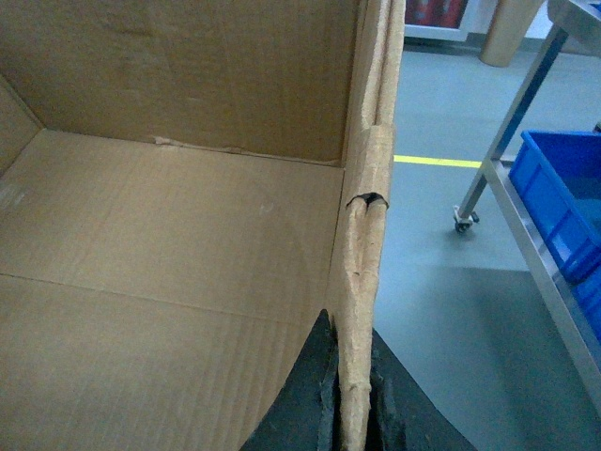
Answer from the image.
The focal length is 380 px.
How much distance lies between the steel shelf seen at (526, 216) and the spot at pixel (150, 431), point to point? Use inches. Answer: 42.4 inches.
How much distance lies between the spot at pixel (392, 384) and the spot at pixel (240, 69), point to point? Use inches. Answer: 9.7 inches.
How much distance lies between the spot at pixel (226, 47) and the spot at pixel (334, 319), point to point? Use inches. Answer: 8.8 inches.
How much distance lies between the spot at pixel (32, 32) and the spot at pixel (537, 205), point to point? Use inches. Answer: 43.6 inches.
